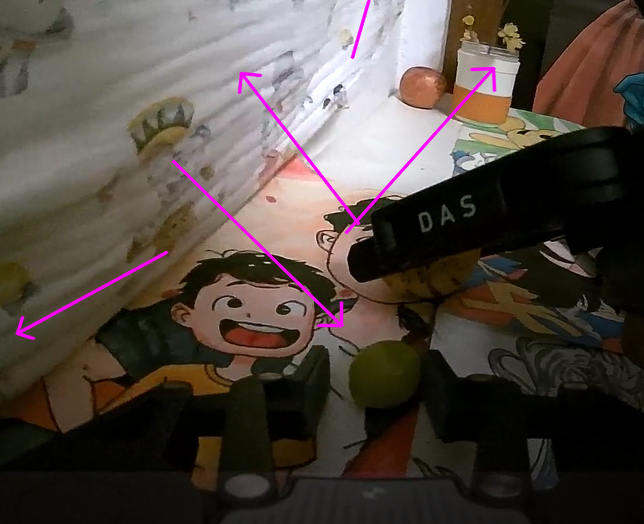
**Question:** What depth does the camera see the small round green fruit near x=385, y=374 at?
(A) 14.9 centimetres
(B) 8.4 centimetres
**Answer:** (A) 14.9 centimetres

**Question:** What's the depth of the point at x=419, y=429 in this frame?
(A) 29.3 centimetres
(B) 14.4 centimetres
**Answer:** (B) 14.4 centimetres

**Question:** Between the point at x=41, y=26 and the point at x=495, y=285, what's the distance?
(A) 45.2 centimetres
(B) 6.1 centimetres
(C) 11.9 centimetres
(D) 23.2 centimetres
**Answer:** (D) 23.2 centimetres

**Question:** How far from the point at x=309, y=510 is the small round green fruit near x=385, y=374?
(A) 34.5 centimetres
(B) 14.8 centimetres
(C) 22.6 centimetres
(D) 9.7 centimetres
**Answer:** (D) 9.7 centimetres

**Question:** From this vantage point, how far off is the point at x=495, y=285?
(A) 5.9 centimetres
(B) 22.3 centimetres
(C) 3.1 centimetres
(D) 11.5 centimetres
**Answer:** (B) 22.3 centimetres

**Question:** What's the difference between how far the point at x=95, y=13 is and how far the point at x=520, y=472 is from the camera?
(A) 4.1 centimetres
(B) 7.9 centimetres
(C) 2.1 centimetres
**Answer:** (A) 4.1 centimetres

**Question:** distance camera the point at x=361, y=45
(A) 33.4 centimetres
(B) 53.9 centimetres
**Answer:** (A) 33.4 centimetres

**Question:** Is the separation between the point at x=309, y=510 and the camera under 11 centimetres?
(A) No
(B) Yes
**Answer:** (B) Yes

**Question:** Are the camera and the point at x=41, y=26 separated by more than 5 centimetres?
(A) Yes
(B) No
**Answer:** (A) Yes

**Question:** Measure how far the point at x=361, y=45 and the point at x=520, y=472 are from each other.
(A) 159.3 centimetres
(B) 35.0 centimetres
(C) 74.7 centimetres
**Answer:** (B) 35.0 centimetres

